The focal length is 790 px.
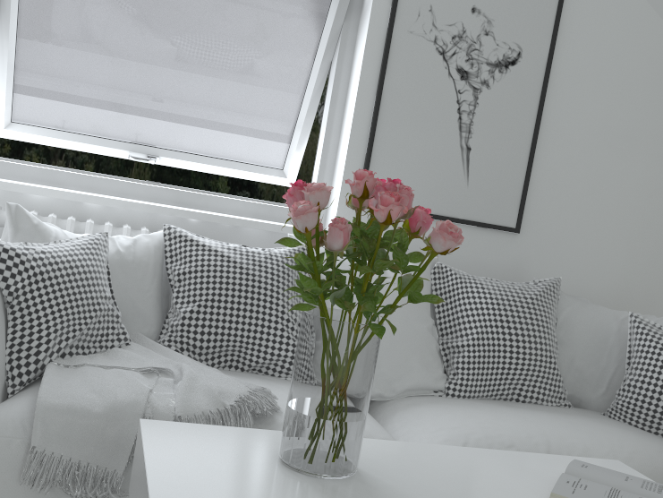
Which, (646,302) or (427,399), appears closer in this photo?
(427,399)

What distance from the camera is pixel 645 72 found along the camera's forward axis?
3.44 meters

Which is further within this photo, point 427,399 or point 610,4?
point 610,4

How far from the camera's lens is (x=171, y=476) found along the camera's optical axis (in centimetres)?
140

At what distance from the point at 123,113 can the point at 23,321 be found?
1.44 meters

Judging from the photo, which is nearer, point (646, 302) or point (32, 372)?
point (32, 372)

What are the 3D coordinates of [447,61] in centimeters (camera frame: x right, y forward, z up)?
(46, 319, 75)

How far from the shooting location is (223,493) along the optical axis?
1362 mm

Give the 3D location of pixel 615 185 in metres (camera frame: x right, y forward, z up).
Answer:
(1.22, 3.46, 0.27)

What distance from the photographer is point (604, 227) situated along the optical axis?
11.4ft

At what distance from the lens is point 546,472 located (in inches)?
71.5

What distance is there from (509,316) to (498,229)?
629 mm

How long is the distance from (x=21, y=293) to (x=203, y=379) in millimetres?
536

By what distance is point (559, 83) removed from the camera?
3340mm

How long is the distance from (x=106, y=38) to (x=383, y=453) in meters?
2.13

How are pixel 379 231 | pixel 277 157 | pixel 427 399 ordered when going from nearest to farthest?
pixel 379 231, pixel 427 399, pixel 277 157

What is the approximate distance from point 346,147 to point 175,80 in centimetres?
77

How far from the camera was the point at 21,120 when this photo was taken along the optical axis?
3265 millimetres

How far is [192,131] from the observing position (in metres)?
3.41

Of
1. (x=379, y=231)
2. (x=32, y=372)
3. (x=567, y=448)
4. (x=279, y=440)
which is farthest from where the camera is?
(x=567, y=448)

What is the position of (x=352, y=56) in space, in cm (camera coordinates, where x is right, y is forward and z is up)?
(8, 323, 77)

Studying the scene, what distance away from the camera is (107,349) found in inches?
90.8

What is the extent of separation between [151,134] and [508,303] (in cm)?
166
